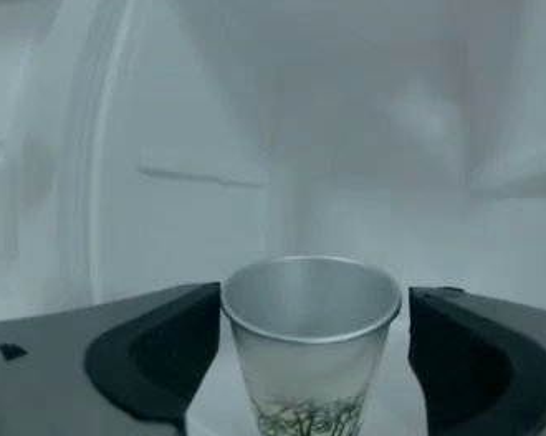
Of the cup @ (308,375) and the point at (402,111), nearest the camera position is the cup @ (308,375).
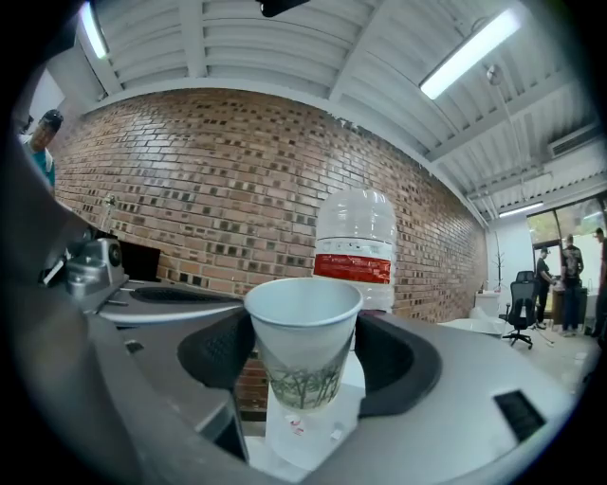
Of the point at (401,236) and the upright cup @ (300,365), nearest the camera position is the upright cup @ (300,365).
